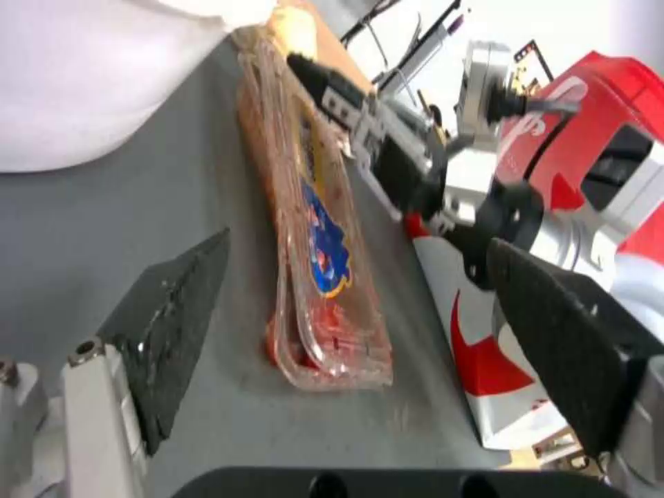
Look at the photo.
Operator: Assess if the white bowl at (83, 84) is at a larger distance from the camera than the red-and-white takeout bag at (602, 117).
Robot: no
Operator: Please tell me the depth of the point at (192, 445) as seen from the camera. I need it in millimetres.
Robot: 140 millimetres
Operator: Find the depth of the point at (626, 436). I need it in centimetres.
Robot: 7.0 centimetres
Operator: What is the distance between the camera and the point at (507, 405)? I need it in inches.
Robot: 14.8 inches
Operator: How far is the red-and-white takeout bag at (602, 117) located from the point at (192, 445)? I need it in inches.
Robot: 15.7 inches
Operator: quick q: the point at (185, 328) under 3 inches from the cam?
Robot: no
